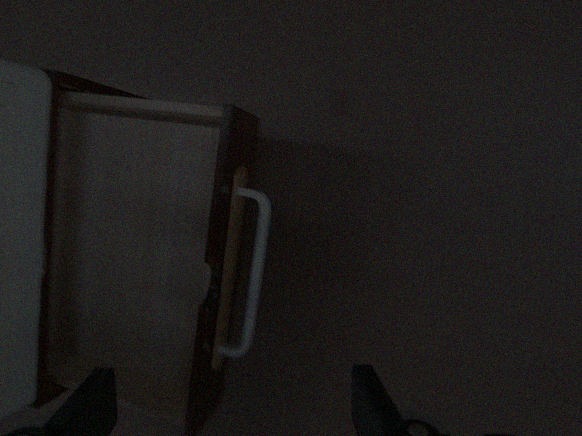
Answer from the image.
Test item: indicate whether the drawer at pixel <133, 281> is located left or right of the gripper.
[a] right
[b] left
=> b
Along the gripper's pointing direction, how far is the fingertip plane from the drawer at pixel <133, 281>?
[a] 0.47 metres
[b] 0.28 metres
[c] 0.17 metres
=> b
